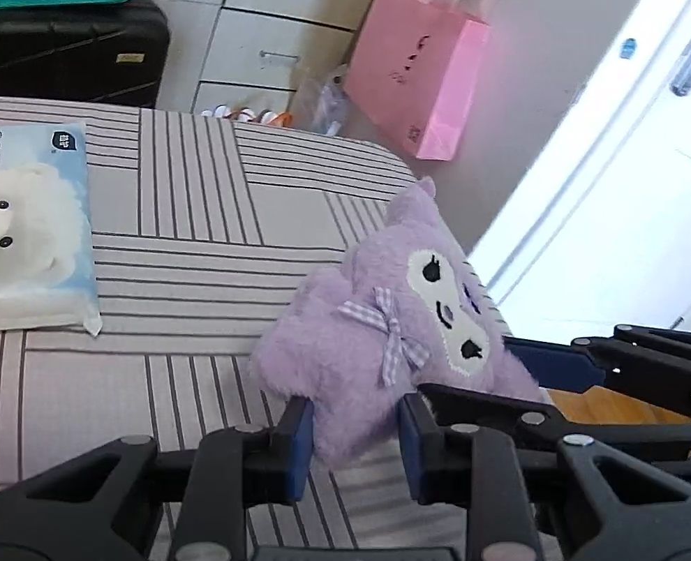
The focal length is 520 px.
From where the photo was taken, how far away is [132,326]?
0.725 feet

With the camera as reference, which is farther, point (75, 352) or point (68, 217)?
point (68, 217)

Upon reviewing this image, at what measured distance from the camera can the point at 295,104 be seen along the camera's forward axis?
123.5cm

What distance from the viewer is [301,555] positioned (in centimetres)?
5.9

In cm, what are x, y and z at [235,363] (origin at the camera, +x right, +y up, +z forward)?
(-5.0, -3.7, 23.1)

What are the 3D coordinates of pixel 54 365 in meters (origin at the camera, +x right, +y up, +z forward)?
(-0.121, -0.035, 0.191)

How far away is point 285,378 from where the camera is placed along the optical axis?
15.8cm

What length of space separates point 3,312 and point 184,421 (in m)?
0.089

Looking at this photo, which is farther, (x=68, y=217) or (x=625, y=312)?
(x=625, y=312)

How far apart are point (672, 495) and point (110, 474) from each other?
0.312 ft

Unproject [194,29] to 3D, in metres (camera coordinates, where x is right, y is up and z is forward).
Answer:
(-0.327, 0.541, 1.002)

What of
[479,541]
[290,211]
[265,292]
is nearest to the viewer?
[479,541]

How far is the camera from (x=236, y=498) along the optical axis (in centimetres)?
7.7

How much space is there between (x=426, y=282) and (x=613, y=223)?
86.9cm

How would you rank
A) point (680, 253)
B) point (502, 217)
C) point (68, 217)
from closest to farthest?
point (68, 217) → point (502, 217) → point (680, 253)

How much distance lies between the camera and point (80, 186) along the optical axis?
9.38 inches

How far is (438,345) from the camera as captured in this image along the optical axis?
0.175m

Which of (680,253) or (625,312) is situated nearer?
(680,253)

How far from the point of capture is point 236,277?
0.269m

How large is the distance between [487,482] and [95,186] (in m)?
0.268

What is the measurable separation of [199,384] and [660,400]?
0.189 metres

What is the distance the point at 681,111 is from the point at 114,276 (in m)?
0.886

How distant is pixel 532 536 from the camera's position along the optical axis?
0.208ft
